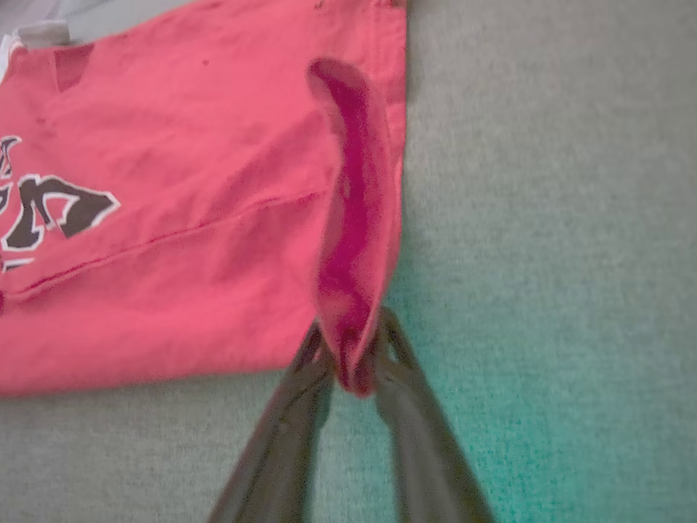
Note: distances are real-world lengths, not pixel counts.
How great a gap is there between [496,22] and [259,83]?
0.378 ft

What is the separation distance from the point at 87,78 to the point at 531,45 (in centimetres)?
26.1

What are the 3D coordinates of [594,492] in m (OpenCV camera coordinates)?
(0.068, 0.064, 0.092)

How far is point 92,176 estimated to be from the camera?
0.181 meters

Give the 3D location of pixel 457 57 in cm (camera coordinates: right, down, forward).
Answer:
(4.9, -9.2, 16.6)

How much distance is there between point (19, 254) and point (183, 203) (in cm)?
10.4

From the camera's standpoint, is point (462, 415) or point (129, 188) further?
point (129, 188)

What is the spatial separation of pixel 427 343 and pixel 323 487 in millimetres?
57

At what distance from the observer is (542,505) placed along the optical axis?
94 mm

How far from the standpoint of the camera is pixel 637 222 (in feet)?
0.383

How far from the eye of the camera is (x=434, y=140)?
0.487ft

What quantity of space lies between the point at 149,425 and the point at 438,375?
11.0 centimetres

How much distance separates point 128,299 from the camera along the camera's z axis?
14.3 cm

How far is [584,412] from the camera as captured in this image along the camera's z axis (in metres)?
0.099

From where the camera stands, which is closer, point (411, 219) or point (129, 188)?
point (411, 219)

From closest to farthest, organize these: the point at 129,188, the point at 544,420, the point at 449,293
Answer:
1. the point at 544,420
2. the point at 449,293
3. the point at 129,188

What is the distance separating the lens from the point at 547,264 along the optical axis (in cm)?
11.8

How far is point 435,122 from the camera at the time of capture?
0.499 feet

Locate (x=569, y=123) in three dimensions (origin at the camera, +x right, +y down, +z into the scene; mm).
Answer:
(84, -53, 138)

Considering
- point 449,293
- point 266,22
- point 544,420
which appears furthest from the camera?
point 266,22

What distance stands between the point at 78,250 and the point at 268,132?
0.314ft

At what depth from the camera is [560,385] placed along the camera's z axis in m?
0.103
